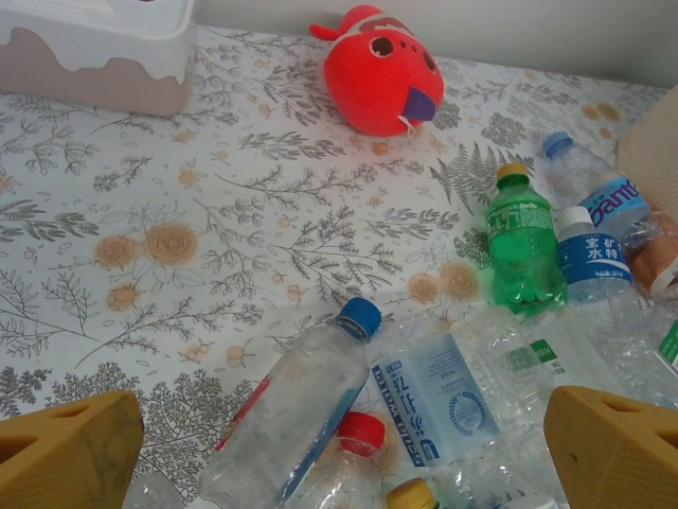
Query: With pixel x growing to the right, is the x of the blue label located at <589, 255> minus the x of the red plush toy located at <382, 76> positive or negative?
Result: positive
Query: As seen from the camera, a string stretched from the blue label located at <589, 255> to the gripper would run in which direction, left or right?
Result: left
